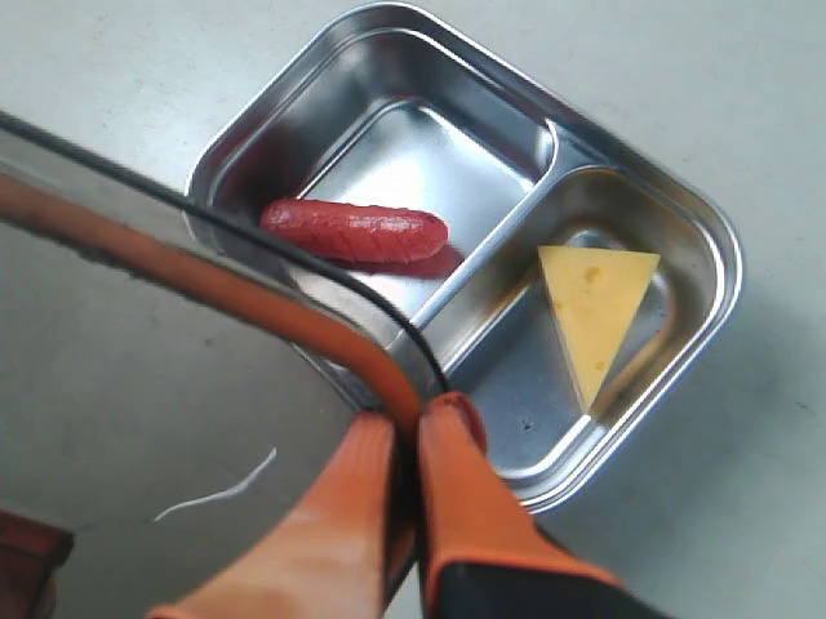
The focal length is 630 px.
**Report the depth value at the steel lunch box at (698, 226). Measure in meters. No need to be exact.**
About 0.25m.

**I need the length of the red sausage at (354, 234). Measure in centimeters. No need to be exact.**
I'd say 9cm.

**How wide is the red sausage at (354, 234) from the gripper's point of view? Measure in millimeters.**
Close to 28mm.

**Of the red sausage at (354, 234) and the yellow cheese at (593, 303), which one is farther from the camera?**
It's the red sausage.

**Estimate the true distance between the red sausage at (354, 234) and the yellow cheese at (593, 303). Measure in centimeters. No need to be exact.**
I'd say 12cm.

